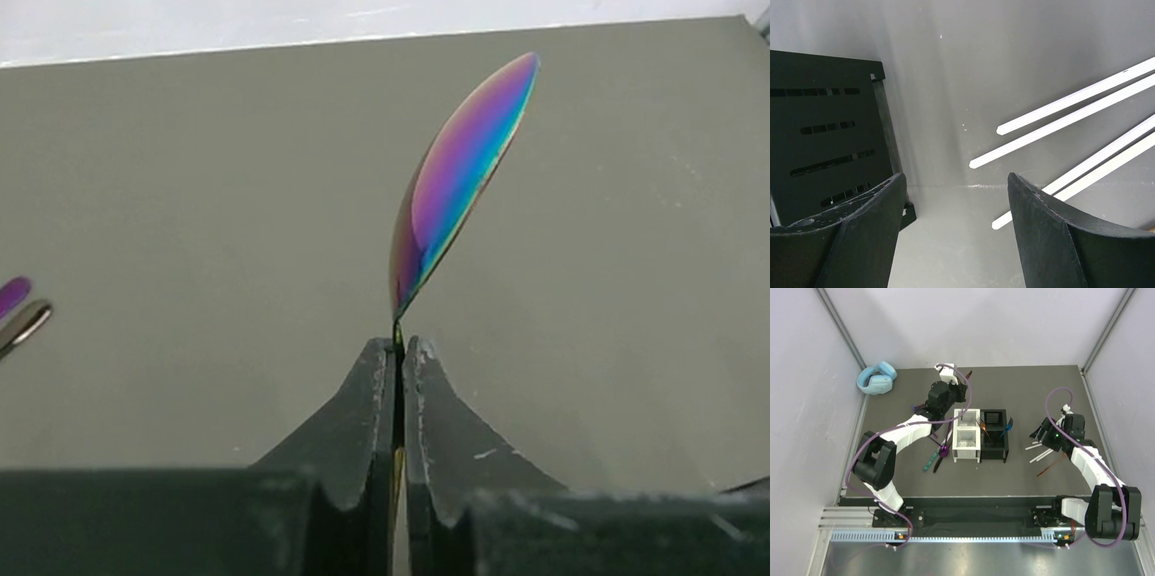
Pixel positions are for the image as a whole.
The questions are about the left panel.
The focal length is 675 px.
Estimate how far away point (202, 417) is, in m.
0.335
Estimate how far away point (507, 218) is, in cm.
45.6
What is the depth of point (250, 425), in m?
0.340
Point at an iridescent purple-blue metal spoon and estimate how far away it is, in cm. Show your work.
Location: (461, 174)
Edges: (419, 167), (476, 201)
Size in pixels = √((476 - 419)² + (201 - 167)²) = 66 px
True size ≈ 1.2 cm
Distance = focal length · true size / size in pixels = 675 · 1.2 / 66 = 12.3 cm
